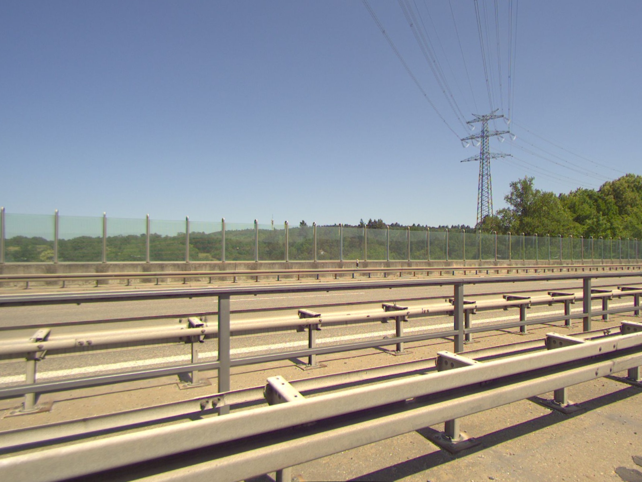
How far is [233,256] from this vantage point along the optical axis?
2385cm

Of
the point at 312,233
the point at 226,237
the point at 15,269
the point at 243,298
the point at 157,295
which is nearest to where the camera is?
the point at 243,298

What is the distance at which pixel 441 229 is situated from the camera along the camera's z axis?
32065 millimetres

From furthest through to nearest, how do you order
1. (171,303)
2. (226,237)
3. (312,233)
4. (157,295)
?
(312,233) → (226,237) → (157,295) → (171,303)

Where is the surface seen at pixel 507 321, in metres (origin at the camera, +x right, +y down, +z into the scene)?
(3.57, 1.48, 7.35)

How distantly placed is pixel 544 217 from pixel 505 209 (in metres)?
6.54

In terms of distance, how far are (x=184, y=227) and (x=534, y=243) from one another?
32.1 meters

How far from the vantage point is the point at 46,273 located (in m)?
18.7

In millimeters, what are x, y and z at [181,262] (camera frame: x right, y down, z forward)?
(-7719, 1181, 22404)

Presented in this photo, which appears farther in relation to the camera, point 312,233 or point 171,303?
point 312,233

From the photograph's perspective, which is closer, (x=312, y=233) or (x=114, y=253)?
(x=114, y=253)

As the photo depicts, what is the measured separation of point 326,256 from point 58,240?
14.8 meters

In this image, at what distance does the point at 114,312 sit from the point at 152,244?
12.4 meters

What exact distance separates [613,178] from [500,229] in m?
23.0

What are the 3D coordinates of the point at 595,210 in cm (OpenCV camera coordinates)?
(4219, -451, 5833)

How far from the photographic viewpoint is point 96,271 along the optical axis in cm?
1953

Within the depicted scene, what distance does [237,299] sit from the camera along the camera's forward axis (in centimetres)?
1266

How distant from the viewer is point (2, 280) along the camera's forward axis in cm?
1890

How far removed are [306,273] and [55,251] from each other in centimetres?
1340

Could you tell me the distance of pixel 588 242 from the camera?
42.0 metres

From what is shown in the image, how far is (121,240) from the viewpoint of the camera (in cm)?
2129

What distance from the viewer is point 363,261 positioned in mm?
27948

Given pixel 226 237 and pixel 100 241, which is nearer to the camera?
pixel 100 241
